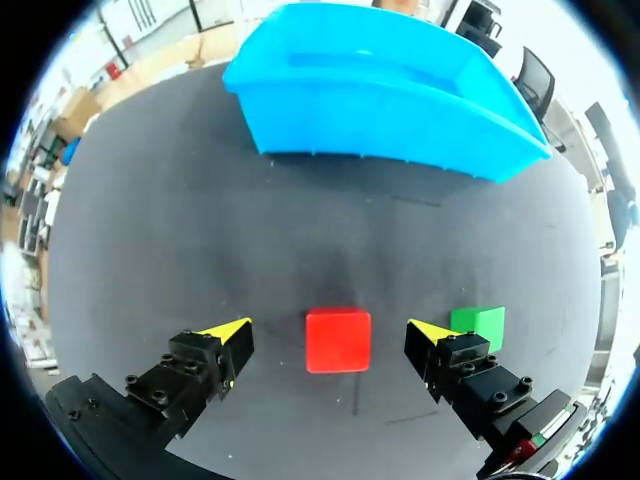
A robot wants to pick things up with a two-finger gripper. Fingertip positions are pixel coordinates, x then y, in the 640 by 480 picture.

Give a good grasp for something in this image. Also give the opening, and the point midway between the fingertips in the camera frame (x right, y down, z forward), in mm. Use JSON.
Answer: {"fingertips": [[287, 334], [379, 332]], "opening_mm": 52, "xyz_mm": [3, 50, 110]}

